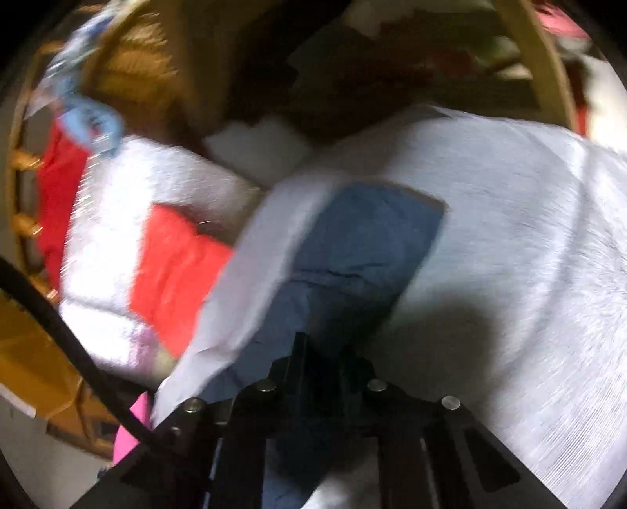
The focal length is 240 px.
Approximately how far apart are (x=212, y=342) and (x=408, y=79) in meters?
0.611

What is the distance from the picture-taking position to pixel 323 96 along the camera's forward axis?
0.558 m

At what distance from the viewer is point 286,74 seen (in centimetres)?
53.6

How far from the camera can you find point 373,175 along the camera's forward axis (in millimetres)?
189

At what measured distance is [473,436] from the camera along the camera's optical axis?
0.179 feet

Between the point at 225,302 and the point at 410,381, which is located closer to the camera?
the point at 410,381

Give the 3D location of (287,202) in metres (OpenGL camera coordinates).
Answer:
(-0.042, 0.100, -0.318)

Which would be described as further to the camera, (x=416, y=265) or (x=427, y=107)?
(x=427, y=107)

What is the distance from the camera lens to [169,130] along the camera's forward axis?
0.349 metres

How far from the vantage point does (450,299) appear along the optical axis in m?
0.104

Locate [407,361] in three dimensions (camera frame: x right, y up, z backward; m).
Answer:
(0.046, -0.044, -0.111)

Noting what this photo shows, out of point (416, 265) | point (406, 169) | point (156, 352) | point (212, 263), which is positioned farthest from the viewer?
point (156, 352)

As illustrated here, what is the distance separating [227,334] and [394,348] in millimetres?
277

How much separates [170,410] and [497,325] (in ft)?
2.193

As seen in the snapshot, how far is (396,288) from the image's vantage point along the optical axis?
0.135 metres

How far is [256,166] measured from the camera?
68.1 cm

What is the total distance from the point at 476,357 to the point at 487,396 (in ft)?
0.061
